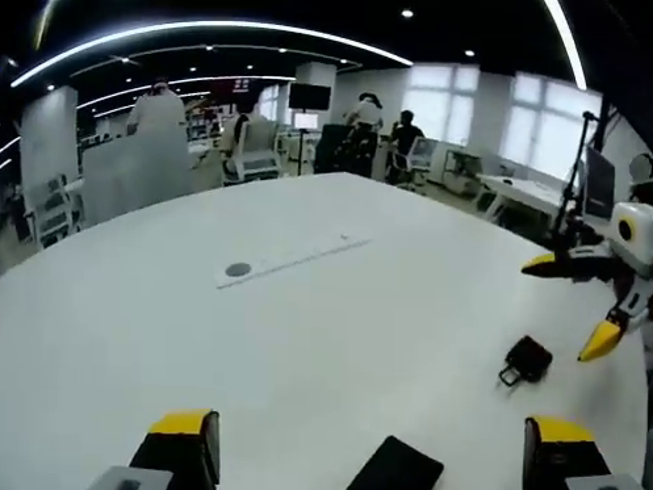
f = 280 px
- Give the depth of the spot at 326,455 relative to the camera.
- 6.6 inches
- Need depth of the spot at 503,79 from the camera.
- 115.4 inches
- What's the camera's distance to the spot at 164,181?
- 35.1 inches
- Which of these is closer to the viewer: the spot at 344,335 or the spot at 522,142?
- the spot at 344,335
- camera to the spot at 535,444 distance pls
- 2.1 inches
- How much distance separates the camera from the spot at 354,130?
- 110.0 inches
- Could you work out the distance between the spot at 503,79 and the spot at 522,142?
- 41.0 inches
